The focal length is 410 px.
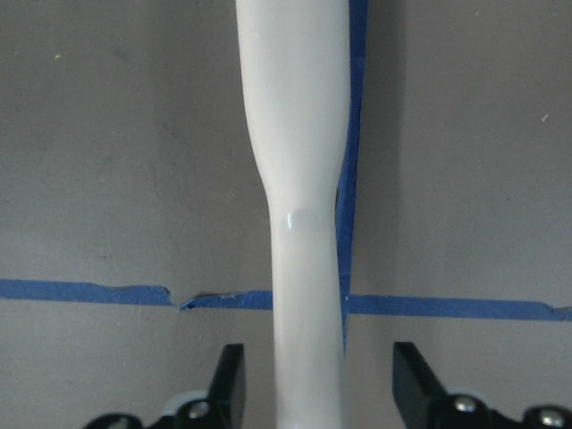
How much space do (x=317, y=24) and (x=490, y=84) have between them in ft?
0.320

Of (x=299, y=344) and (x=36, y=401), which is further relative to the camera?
(x=36, y=401)

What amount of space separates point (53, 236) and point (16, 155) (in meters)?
0.042

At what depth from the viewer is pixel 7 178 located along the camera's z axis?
0.198 metres

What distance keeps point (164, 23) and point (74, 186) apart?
88 mm

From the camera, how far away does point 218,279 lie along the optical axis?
206 mm

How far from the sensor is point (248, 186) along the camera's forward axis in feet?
0.657

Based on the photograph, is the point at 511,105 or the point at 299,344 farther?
the point at 511,105

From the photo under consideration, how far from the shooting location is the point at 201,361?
0.693ft

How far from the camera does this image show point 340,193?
200mm

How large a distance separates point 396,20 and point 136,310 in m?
0.188

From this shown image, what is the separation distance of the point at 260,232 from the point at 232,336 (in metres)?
0.055

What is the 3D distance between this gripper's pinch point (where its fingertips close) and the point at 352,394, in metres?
0.068

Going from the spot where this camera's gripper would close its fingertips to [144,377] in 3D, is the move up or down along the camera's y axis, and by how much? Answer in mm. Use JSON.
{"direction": "down", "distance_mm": 25}

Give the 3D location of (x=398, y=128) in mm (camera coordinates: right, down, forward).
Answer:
(51, -40, 197)

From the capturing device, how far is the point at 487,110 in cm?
19.7

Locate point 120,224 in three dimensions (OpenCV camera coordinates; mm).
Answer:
(-84, 6, 202)

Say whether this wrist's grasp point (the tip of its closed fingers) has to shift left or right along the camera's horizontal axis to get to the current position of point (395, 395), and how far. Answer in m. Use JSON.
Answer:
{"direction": "right", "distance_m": 0.028}

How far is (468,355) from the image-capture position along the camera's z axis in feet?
0.698

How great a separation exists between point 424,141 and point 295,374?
4.83 inches

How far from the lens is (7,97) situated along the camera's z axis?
0.193m

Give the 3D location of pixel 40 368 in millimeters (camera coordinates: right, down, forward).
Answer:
(-128, 80, 210)

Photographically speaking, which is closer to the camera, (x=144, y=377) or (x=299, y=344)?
(x=299, y=344)

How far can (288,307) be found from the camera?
0.487ft

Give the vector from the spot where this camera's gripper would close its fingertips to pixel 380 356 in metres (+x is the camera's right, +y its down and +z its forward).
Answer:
(0.035, 0.014, 0.052)
